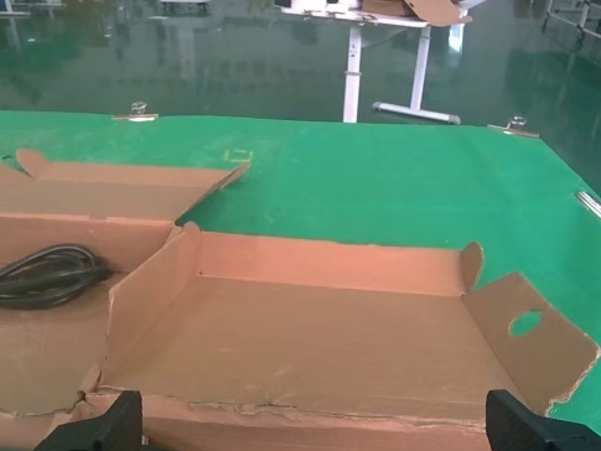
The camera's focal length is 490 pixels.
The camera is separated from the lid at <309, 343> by 0.33 meters.
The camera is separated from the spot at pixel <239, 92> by 2.96 meters.
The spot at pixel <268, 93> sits 2.95 meters from the camera.
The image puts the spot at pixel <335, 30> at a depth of 4.25 meters.
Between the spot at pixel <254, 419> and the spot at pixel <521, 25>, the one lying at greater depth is the spot at pixel <521, 25>.
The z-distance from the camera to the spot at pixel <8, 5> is 4.53 meters.
